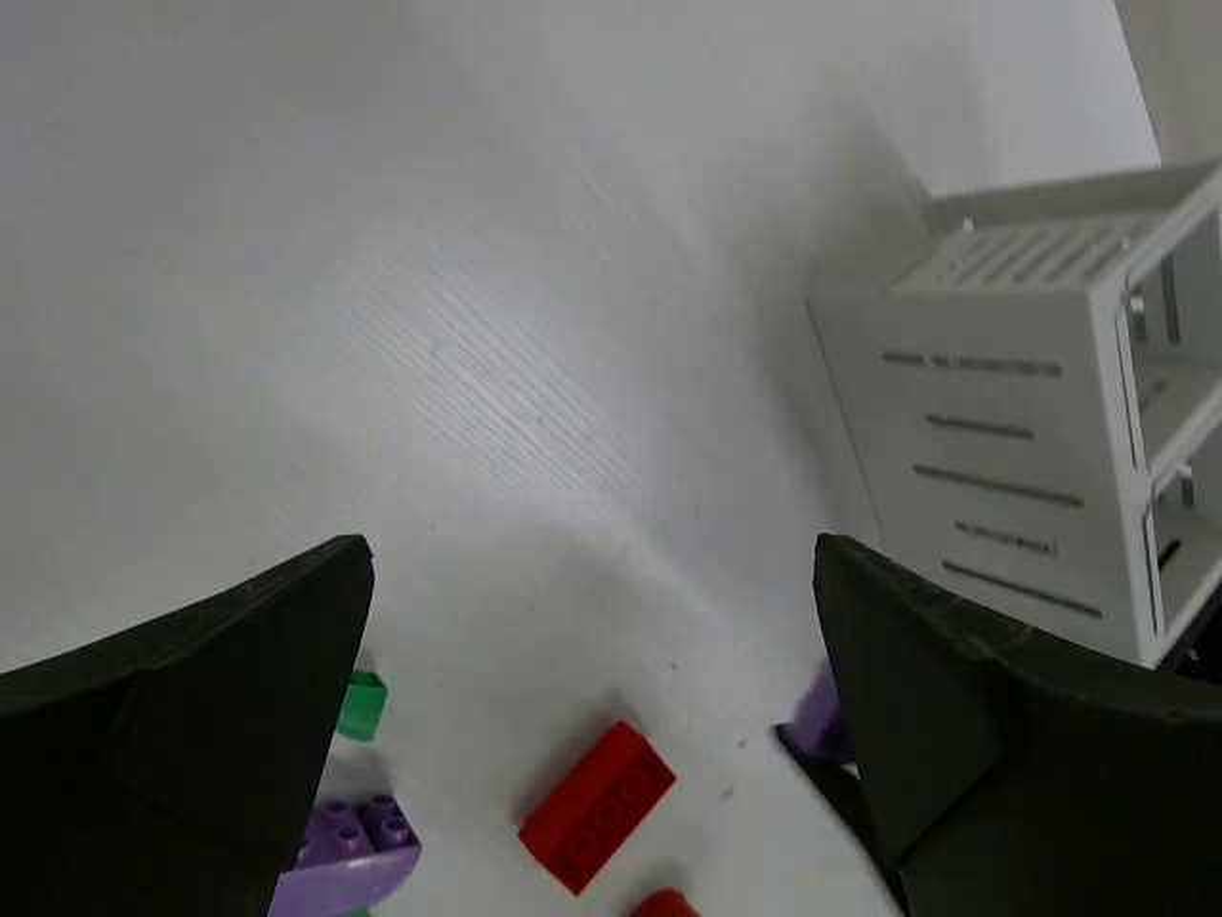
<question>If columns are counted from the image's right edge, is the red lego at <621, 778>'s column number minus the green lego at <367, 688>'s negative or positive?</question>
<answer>Negative</answer>
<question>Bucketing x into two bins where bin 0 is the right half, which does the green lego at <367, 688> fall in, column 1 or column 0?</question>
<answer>Column 1</answer>
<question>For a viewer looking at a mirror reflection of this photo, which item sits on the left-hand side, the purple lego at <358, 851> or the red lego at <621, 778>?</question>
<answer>The red lego</answer>
